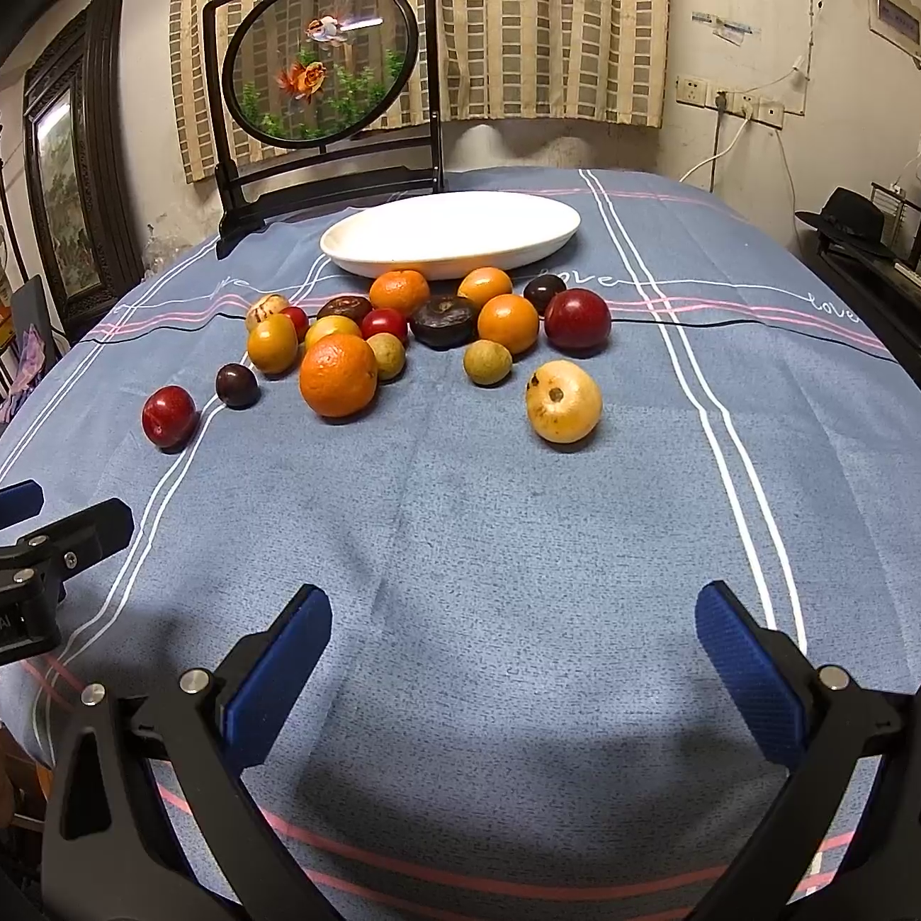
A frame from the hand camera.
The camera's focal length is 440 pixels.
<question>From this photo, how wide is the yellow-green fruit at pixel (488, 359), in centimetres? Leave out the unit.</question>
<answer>3</answer>
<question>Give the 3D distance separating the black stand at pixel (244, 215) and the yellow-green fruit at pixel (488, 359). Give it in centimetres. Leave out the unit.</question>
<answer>61</answer>
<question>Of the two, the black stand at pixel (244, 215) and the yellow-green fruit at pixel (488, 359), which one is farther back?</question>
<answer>black stand</answer>
